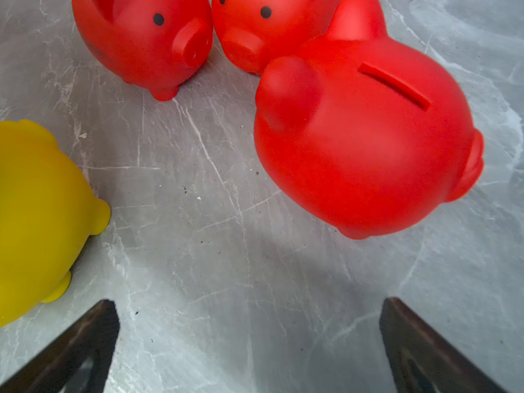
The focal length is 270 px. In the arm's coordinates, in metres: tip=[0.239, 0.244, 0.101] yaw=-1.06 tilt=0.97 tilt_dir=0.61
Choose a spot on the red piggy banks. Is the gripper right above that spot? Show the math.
Red piggy banks: pixel (364, 143)
Where the gripper would land: (269, 317)
Offset right in the image ≈ 0.048 m
Offset up in the image ≈ 0.060 m
Image right, in the arm's axes = (cos(yaw), sin(yaw)) = (cos(-1.06), sin(-1.06)) = (0.489, -0.872)
Image up, in the arm's axes = (-sin(yaw), cos(yaw)) = (0.872, 0.489)
Move = offset right × image right + offset up × image up = 0.048 × (0.489, -0.872) + 0.060 × (0.872, 0.489) = (0.076, -0.013) m
Target = tip + move = (0.239, 0.244) + (0.076, -0.013) = (0.315, 0.231) m
Length of the move = √(0.076² + (-0.013)²) = 0.077 m
Lined up (within 0.02 m)? 0.077 ≥ 0.02, so no
